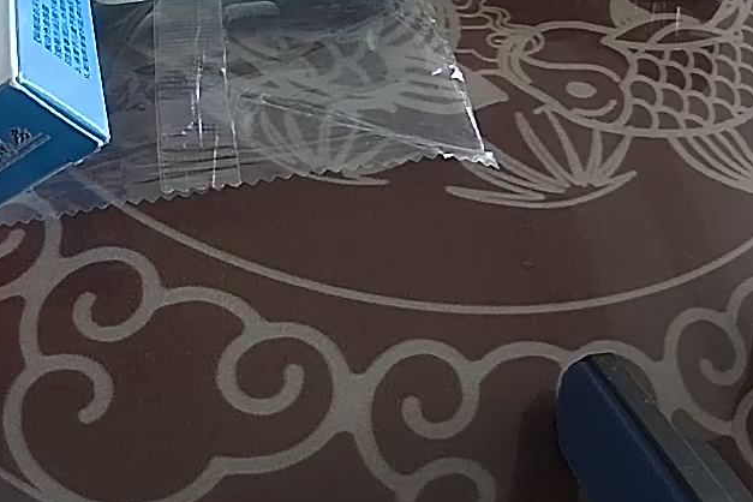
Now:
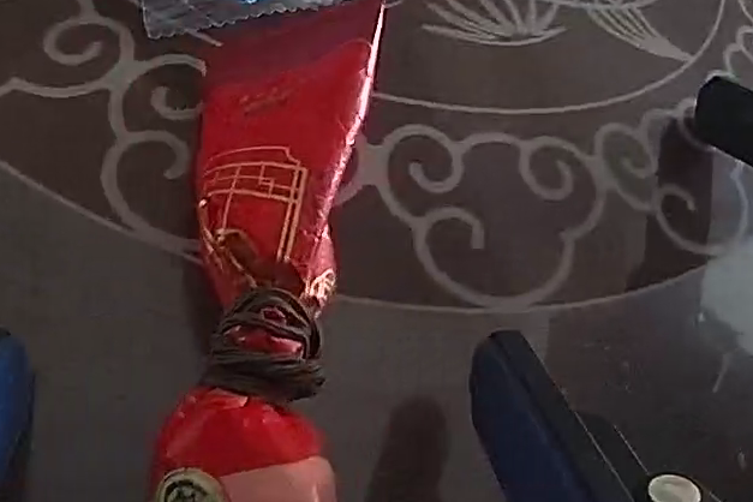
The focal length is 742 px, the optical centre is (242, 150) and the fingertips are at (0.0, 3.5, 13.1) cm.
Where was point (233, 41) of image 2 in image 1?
[187, 226]
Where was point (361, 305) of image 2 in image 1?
out of view
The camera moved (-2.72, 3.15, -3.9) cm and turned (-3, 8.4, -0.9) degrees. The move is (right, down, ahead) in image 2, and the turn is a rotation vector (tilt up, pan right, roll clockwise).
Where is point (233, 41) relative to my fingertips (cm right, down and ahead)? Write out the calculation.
Match in image 1: (187, 226)
Lens distortion: small
Corrected for the turn = (187, 226) rotated by (3, -8.4, 0.9) degrees = (75, 186)
Shift in x = 75 − 233 = -158 px
Pixels from centre = 75 − 242 = -167 px
Depth = (focal length × move right − pixels from centre × move ahead) / shift = (742 × (-2.72) − (-167) × (-3.9)) / (-158) = (-2018.24 − 651.3) / (-158) = -2669.54 / (-158) = 16.9 cm
Right of the camera = (x − centre x) × depth / focal length = (233 − 242) × 16.9 / 742 = -0.2 cm
Down from the camera = (y − centre y) × depth / focal length = (41 − 150) × 16.9 / 742 = -2.5 cm
From the fingertips = (right, down, depth) − fingertips = (-0.2, -2.5, 16.9) − (0.0, 3.5, 13.1) = (-0.2, -6.0, 3.8) cm
If I closed now, would that point be between the fingertips? no
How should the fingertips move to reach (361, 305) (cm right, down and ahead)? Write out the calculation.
Match in image 1: out of view, so can't triangulate
Depth by eye ≈ 13.7 cm
Right of the camera = (x − centre x) × depth / focal length = (361 − 242) × 13.7 / 742 = 2.2 cm
Down from the camera = (y − centre y) × depth / focal length = (305 − 150) × 13.7 / 742 = 2.9 cm
From the fingertips = (right, down, depth) − fingertips = (2.2, 2.9, 13.7) − (0.0, 3.5, 13.1) = (2.2, -0.6, 0.6) cm
If I closed now, would that point be between the fingertips? maybe
